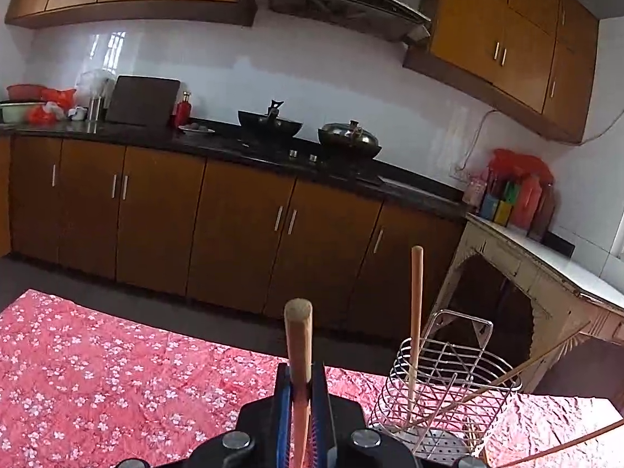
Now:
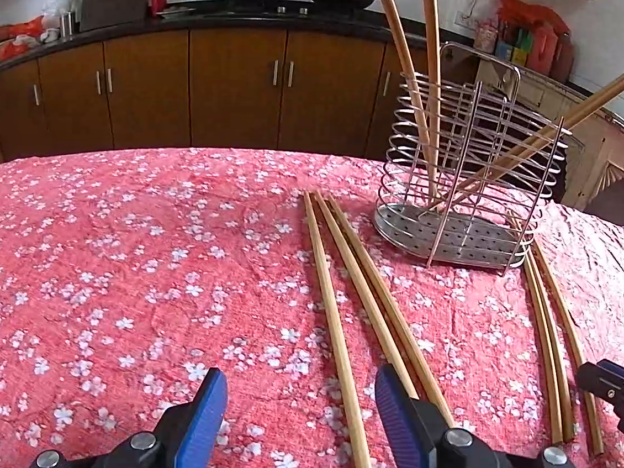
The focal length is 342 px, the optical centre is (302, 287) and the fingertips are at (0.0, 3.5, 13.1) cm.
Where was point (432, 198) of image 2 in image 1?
[408, 422]
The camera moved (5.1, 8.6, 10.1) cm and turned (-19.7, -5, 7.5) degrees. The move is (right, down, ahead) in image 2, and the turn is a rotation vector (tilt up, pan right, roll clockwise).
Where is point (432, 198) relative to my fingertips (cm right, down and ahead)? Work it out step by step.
In image 1: (408, 422)
Lens distortion: too large to triangulate
Depth by eye ~ 26.9 cm
Right of the camera ~ 11.1 cm
Down from the camera ~ -7.6 cm
From the fingertips = (right, down, depth) - fingertips = (11.1, -7.6, 26.9) - (0.0, 3.5, 13.1) = (11.1, -11.1, 13.8) cm
If I closed now, would that point be between the fingertips? no
